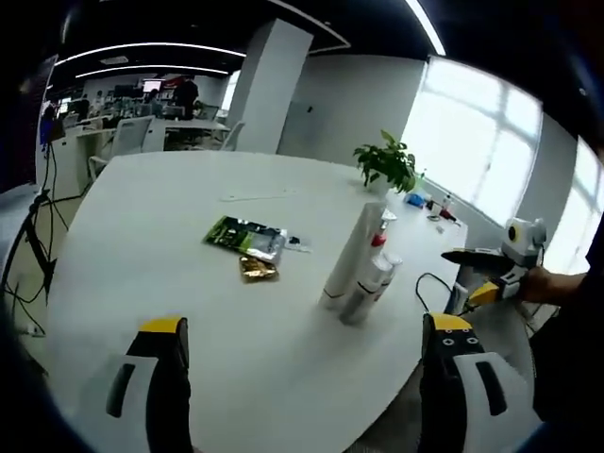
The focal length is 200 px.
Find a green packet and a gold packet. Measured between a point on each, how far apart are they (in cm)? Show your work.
Green packet: pixel (259, 241), depth ~ 40.3 cm
Gold packet: pixel (255, 269), depth ~ 33.3 cm
Difference in the image plane ~ 4.5 cm
Depth difference = 40.3 - 33.3 = 7.0 cm
Total distance = sqrt(difference in the image plane**2 + depth difference**2) = sqrt(4.5**2 + 7.0**2) = 8.3 cm
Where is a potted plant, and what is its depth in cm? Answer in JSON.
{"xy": [389, 167], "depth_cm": 96.7}
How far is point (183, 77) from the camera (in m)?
3.195
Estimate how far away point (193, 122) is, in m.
2.196
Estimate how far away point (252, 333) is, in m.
0.234
